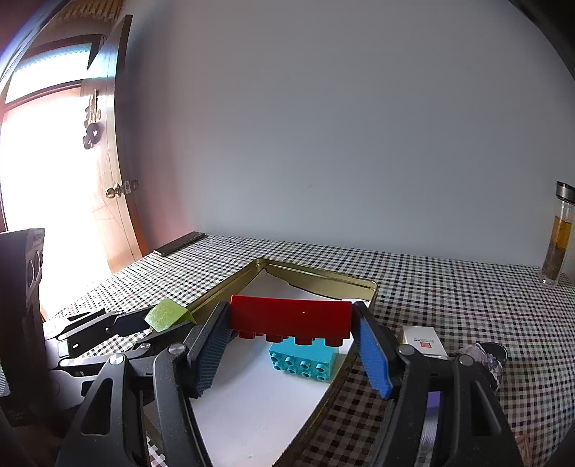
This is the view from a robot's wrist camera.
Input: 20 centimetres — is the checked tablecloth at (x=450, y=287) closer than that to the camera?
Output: No.
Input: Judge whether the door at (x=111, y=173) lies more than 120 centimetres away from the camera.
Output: No.
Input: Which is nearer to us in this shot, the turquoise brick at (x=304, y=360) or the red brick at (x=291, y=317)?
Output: The red brick.
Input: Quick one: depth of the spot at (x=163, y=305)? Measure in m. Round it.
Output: 0.16 metres.
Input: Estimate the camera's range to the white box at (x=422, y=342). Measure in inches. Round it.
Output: 7 inches.
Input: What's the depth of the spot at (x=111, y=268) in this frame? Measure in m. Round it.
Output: 1.10 metres.
